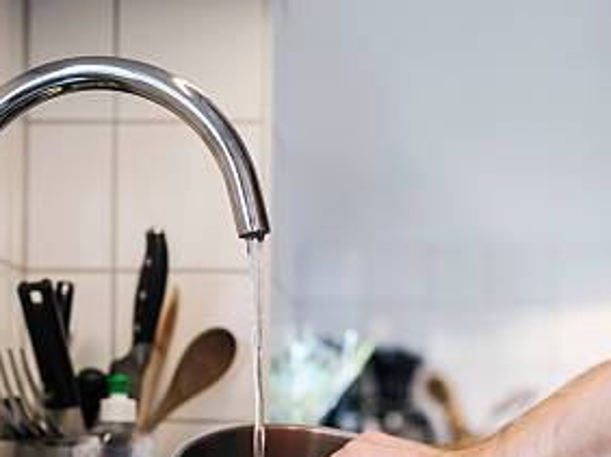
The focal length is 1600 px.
The distance between the lens and the wooden spoon seen at (193, 373) is 1.34 m.
The actual distance between the kitchen knife seen at (146, 310) and the wooden spoon seen at (193, 373) is close to 0.07 m.
The camera's distance to pixel (122, 159) comes out to 1.39 m.
The camera's distance to the kitchen knife seen at (146, 310) comes out to 1.32 m.
From where the picture was taken, pixel (89, 204) is about 1.39 m away.
